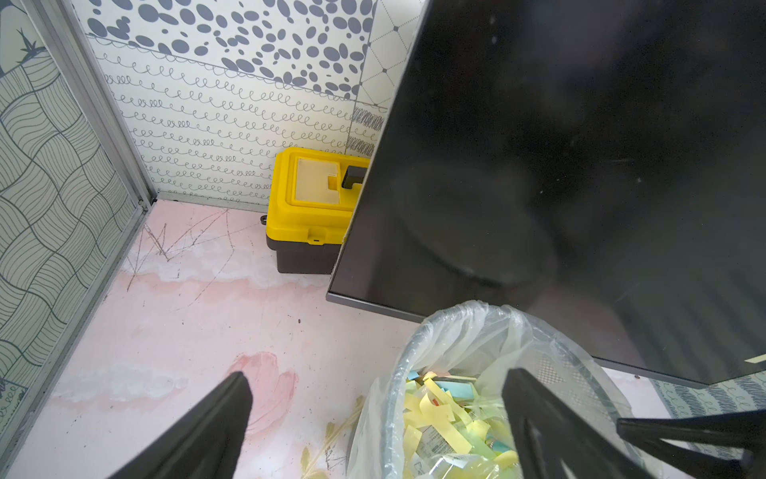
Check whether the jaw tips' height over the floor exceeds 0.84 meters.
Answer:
no
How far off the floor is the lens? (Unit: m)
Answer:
~0.489 meters
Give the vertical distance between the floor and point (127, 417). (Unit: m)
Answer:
~0.000 meters
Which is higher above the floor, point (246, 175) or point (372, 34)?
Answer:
point (372, 34)
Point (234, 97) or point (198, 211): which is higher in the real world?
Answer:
point (234, 97)
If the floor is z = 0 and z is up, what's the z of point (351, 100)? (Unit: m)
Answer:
~0.259 meters
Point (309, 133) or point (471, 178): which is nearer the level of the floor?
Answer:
point (309, 133)
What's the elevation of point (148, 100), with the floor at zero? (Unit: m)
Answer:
~0.183 meters
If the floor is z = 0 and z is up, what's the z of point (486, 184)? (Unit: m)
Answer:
~0.384 meters
